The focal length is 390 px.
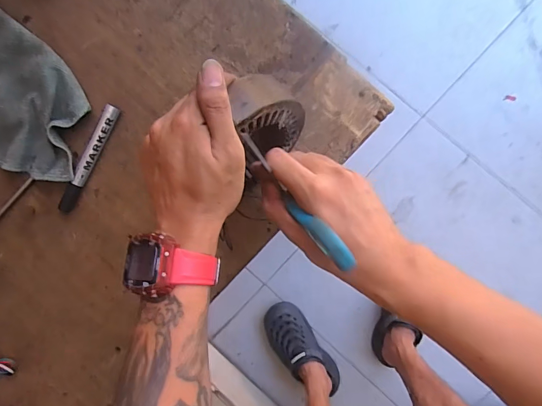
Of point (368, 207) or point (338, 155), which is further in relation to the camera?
point (338, 155)

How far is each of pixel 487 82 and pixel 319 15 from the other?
0.455 m

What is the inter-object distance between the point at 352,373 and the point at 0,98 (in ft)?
3.411

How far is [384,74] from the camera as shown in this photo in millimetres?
1044

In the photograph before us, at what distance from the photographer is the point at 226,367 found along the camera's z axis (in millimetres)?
1110

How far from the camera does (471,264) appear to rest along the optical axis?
107.4cm

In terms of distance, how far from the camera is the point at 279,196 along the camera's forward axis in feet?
1.110

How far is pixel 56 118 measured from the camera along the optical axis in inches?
16.29

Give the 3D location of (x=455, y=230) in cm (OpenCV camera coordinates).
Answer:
(47.1, 6.9, 107.7)

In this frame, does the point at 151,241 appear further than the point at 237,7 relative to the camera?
No

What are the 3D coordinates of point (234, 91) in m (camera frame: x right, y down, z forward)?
(-0.030, -0.089, 0.307)

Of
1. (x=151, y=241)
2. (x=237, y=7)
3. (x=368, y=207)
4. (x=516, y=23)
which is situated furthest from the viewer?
(x=516, y=23)

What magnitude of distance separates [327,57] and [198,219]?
232mm

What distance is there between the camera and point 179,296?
26.8 centimetres

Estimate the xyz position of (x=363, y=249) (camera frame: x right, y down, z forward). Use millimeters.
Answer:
(69, 34, 307)

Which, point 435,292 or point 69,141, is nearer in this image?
point 435,292

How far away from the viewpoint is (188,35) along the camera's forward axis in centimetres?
41.4

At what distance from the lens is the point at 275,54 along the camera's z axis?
1.348 ft

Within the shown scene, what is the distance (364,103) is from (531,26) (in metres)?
0.871

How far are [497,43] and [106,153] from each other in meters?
1.012

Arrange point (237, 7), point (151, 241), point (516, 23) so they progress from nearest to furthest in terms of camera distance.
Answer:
point (151, 241)
point (237, 7)
point (516, 23)

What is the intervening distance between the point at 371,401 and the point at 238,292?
0.451 meters

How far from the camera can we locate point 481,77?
1033 millimetres
